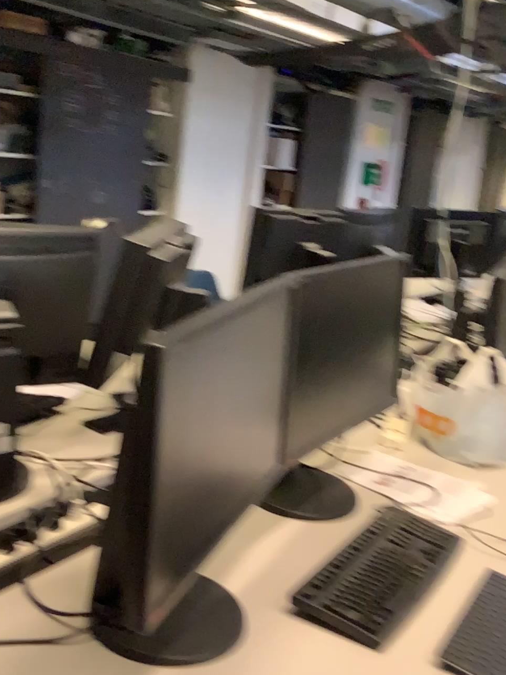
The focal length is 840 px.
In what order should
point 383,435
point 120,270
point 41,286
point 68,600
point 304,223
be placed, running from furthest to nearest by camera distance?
point 304,223 → point 383,435 → point 120,270 → point 41,286 → point 68,600

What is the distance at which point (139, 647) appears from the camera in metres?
1.22

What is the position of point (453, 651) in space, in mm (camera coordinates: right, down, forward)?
(304, 476, 1328)

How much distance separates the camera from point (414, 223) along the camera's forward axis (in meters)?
3.99

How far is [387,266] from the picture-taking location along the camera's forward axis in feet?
6.17

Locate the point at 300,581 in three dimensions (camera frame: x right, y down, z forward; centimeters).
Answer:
(8, 42, 148)

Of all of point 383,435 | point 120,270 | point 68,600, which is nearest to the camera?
point 68,600

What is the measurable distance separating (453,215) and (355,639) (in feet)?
10.7

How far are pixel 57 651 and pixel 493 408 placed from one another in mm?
1327

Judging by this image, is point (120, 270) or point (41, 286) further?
point (120, 270)

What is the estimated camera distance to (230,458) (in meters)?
1.31

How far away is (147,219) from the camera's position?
2077mm

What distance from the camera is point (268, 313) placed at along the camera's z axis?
134cm

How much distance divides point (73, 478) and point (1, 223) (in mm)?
550

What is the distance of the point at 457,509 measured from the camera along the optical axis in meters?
1.87

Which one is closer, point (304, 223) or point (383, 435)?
point (383, 435)

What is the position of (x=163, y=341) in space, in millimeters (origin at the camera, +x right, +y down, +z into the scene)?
(-109, 4, 1008)

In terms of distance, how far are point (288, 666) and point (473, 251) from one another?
3.39 metres

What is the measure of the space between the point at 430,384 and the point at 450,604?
80 centimetres

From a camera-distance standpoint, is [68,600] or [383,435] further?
[383,435]

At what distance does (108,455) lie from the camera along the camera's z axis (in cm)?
186

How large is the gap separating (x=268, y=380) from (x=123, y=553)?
454 millimetres

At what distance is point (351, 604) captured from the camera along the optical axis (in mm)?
1394
